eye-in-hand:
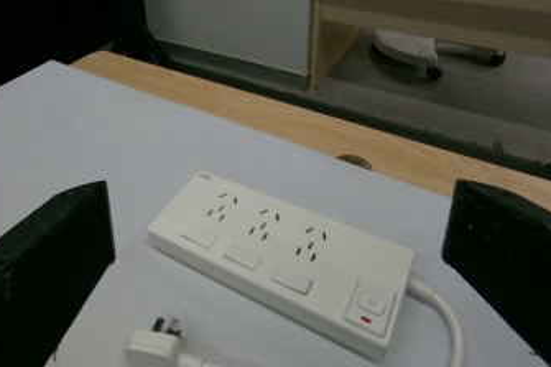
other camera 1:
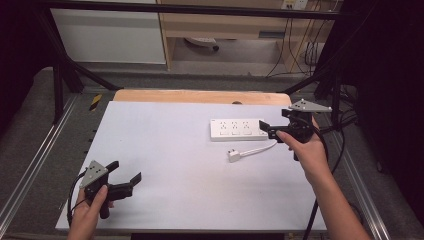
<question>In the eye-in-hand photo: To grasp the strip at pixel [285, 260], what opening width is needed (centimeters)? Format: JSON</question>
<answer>{"answer_cm": 8.8}</answer>
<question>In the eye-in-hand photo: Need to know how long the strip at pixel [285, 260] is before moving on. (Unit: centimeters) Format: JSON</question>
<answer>{"answer_cm": 21.1}</answer>
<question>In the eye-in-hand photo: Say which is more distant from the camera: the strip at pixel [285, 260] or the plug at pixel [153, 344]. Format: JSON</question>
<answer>{"answer": "strip"}</answer>
